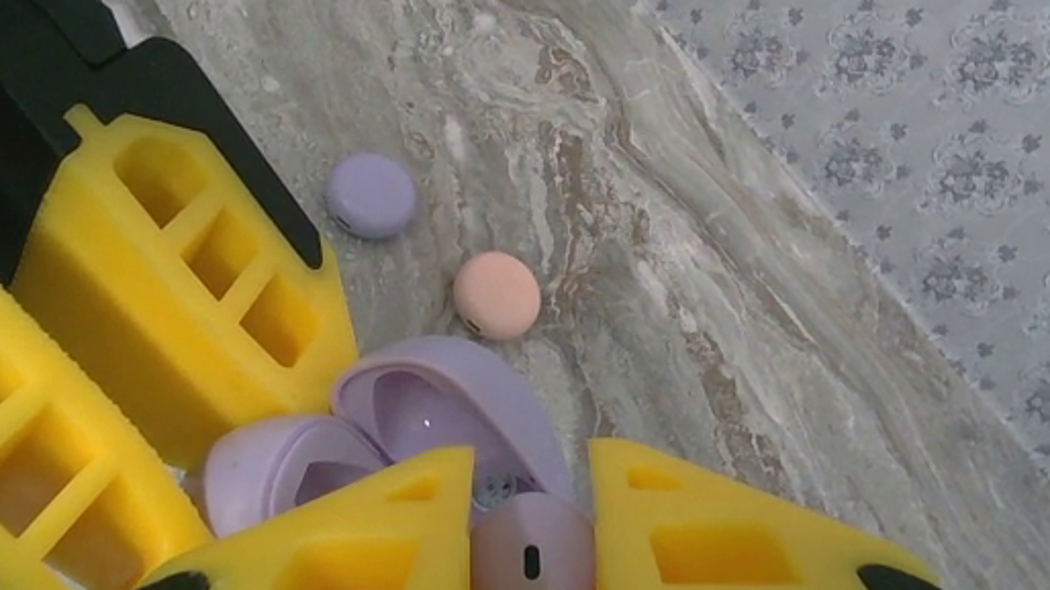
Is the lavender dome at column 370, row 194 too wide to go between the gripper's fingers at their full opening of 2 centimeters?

Yep

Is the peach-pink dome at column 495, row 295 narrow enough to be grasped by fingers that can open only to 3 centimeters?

Nope

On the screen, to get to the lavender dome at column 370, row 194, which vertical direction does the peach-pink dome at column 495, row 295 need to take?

up

